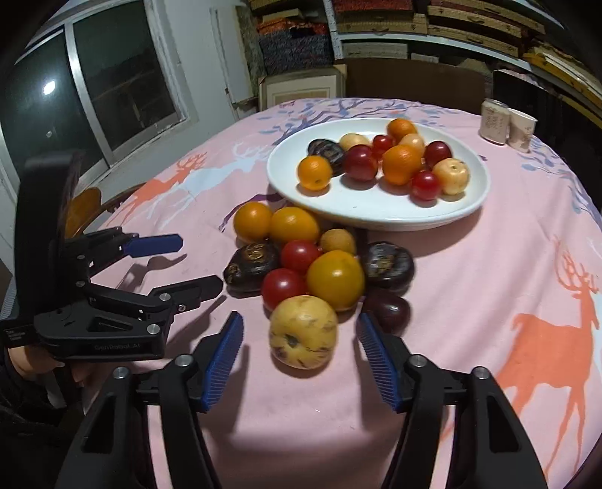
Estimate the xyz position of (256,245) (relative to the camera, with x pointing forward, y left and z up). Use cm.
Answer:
(18.1, 3.6, 0.9)

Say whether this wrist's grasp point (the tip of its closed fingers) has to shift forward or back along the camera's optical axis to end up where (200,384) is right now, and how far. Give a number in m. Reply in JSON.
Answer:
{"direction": "back", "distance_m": 0.064}

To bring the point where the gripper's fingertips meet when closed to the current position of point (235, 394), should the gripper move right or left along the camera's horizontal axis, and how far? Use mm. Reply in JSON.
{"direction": "left", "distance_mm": 42}

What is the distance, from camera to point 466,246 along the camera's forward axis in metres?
0.16

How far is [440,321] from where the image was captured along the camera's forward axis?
0.13 metres

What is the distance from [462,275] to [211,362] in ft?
0.57

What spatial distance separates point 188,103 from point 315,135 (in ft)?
4.30

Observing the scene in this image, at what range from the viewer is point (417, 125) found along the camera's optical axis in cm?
27.7

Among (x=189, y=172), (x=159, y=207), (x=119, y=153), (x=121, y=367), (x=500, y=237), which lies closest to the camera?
(x=121, y=367)

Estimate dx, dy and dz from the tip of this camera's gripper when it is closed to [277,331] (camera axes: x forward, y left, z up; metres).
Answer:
(-0.014, 0.014, -0.002)

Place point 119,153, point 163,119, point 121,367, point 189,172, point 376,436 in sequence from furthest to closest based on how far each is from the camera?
1. point 163,119
2. point 119,153
3. point 189,172
4. point 376,436
5. point 121,367

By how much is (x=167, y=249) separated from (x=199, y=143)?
1372mm

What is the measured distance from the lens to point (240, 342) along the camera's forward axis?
0.365 ft

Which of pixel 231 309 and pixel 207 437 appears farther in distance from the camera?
pixel 231 309

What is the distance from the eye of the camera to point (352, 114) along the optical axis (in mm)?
462

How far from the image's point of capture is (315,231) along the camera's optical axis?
18.2 centimetres

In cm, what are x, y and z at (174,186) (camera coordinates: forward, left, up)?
(34.3, 22.0, 12.1)

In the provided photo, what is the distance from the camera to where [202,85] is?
1060mm

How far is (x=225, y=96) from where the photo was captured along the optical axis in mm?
1230

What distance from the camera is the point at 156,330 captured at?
0.312 ft

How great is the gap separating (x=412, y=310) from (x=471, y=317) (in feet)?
0.15

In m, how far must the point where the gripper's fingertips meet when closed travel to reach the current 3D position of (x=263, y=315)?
0.04

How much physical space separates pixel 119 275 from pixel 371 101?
678 millimetres

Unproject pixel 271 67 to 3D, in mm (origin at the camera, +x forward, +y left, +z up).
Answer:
(1296, 230, 1409)

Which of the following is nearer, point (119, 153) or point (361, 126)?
point (361, 126)

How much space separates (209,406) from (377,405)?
8.9cm

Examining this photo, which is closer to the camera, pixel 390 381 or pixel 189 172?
pixel 390 381
